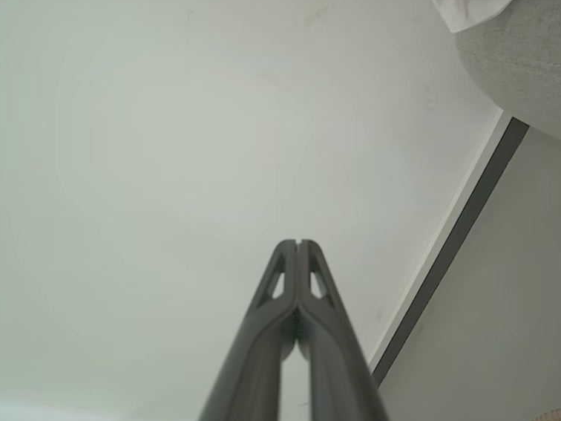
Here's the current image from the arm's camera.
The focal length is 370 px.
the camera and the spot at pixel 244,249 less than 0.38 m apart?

no

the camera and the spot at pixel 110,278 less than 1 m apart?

yes

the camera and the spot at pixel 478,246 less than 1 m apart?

yes

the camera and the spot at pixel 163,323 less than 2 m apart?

yes

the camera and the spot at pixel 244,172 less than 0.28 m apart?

no

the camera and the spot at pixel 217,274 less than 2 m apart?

yes

